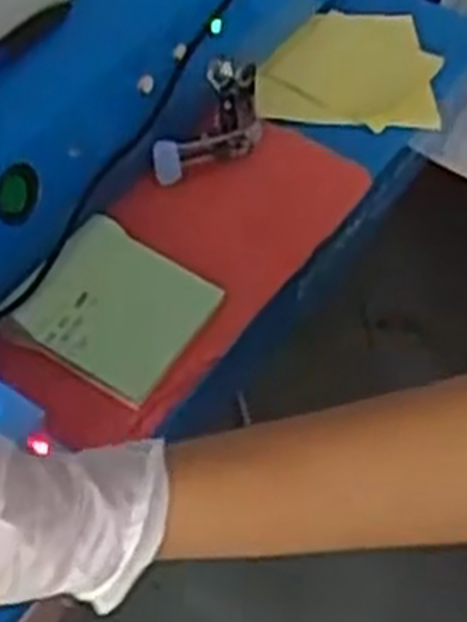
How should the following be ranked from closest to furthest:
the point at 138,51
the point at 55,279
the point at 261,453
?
the point at 261,453, the point at 55,279, the point at 138,51

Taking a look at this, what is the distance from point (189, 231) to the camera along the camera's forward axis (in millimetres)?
564

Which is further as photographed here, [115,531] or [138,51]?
[138,51]

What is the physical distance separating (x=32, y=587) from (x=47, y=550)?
1.4cm

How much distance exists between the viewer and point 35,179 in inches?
20.10

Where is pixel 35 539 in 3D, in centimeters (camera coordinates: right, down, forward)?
(-6.3, 7.3, 36.3)

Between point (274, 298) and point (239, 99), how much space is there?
0.341ft

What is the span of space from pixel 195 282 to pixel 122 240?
0.040m

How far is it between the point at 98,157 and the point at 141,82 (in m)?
0.043

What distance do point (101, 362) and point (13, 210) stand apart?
0.256 ft

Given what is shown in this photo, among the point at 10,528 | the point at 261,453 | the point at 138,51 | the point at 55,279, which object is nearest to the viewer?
the point at 10,528

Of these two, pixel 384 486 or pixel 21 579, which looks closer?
pixel 21 579

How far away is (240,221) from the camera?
575mm

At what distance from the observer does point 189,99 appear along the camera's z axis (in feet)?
1.918

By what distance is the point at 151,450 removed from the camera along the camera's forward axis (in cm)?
41.2

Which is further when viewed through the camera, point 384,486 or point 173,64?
point 173,64

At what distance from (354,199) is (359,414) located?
19.7cm

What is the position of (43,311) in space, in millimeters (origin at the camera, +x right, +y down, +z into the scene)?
(-85, 0, 518)

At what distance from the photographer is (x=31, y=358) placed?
1.681 feet

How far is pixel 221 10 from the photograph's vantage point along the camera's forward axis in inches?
24.77

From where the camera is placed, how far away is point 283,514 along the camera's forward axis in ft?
1.350

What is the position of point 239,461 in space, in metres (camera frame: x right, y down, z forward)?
(0.002, 0.053, 0.408)

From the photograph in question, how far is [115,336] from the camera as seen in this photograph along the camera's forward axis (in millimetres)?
522
